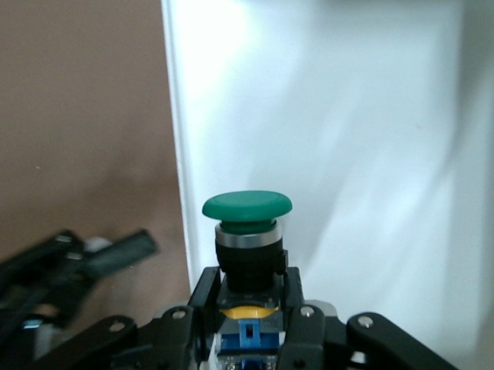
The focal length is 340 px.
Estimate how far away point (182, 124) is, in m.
0.264
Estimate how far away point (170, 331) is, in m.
0.106
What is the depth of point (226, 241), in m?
0.144
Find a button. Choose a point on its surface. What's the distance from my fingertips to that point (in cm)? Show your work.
Where the fingertips would meet: at (250, 284), depth ≈ 16.4 cm
Button: at (247, 212), depth ≈ 14.3 cm
Ahead = object depth − fingertip depth = 14.3 − 16.4 = -2.1 cm
Right of the fingertips ≈ 0.0 cm
Down from the fingertips ≈ -3.8 cm
Total distance = √(ahead² + right² + down²) = √((-2.1)² + 0.0² + (-3.8)²) = 4.3 cm
